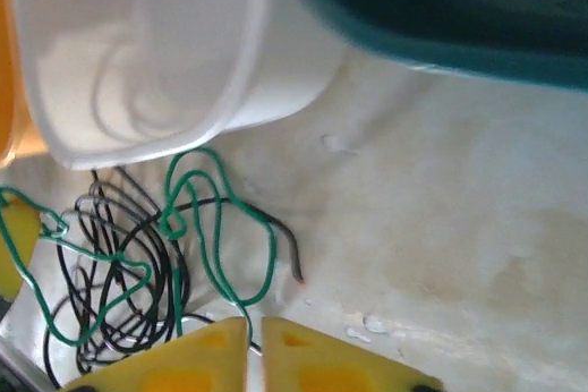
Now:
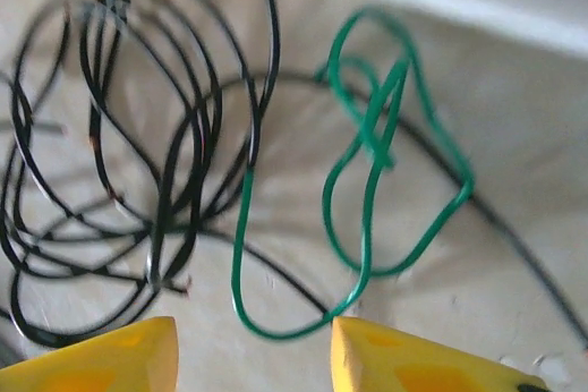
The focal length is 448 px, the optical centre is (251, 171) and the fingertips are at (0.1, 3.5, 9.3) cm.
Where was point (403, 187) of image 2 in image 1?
[253, 239]
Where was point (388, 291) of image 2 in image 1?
[275, 308]
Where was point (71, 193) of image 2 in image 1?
[113, 319]
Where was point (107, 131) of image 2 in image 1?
[126, 277]
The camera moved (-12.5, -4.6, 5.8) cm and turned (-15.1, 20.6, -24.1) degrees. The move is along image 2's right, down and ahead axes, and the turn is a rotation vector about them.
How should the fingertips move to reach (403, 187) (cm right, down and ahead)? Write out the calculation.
Same point in image 1: (253, 239)
Lens distortion: small
With the camera's turn undone = (253, 239) rotated by (15.1, -20.6, 24.1) degrees = (84, 82)
Shift in x = 84 - 403 = -319 px
Pixels from centre = 84 - 251 = -167 px
Depth = (focal length * move right - pixels from centre * move ahead) / shift = (448 * (-12.5) - (-167) * 5.8) / (-319) = (-5600 - (-968.6)) / (-319) = -4631.4 / (-319) = 14.5 cm
Right of the camera = (x - centre x) * depth / focal length = (403 - 251) * 14.5 / 448 = 4.9 cm
Down from the camera = (y - centre y) * depth / focal length = (187 - 171) * 14.5 / 448 = 0.5 cm
Offset = (right, down, depth) - fingertips = (4.9, 0.5, 14.5) - (0.1, 3.5, 9.3) = (4.8, -3.0, 5.2) cm
Between the fingers? no
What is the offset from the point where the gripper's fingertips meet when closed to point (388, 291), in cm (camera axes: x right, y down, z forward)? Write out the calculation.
Same point in image 1: (275, 308)
Lens distortion: small
With the camera's turn undone = (275, 308) rotated by (15.1, -20.6, 24.1) degrees = (80, 156)
Shift in x = 80 - 388 = -308 px
Pixels from centre = 80 - 251 = -171 px
Depth = (focal length * move right - pixels from centre * move ahead) / shift = (448 * (-12.5) - (-171) * 5.8) / (-308) = (-5600 - (-991.8)) / (-308) = -4608.2 / (-308) = 15.0 cm
Right of the camera = (x - centre x) * depth / focal length = (388 - 251) * 15.0 / 448 = 4.6 cm
Down from the camera = (y - centre y) * depth / focal length = (291 - 171) * 15.0 / 448 = 4.0 cm
Offset = (right, down, depth) - fingertips = (4.6, 4.0, 15.0) - (0.1, 3.5, 9.3) = (4.5, 0.5, 5.7) cm
Between the fingers? no
